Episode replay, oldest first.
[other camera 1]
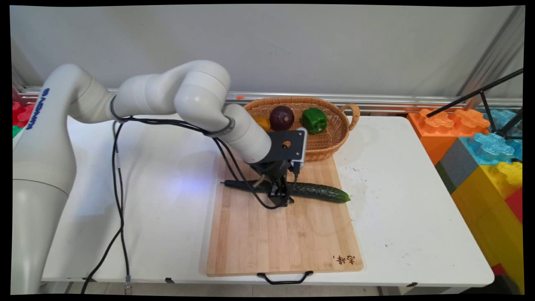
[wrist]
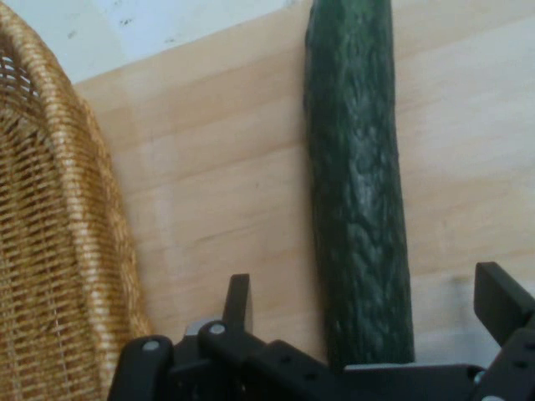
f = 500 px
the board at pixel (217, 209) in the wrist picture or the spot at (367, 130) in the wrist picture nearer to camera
spot at (367, 130) in the wrist picture

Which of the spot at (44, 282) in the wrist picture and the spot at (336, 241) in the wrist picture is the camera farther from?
spot at (44, 282) in the wrist picture

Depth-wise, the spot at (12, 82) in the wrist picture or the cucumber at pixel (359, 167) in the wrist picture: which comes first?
cucumber at pixel (359, 167) in the wrist picture

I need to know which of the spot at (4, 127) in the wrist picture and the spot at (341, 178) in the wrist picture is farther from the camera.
spot at (4, 127) in the wrist picture

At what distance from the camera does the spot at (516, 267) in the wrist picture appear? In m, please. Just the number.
0.210

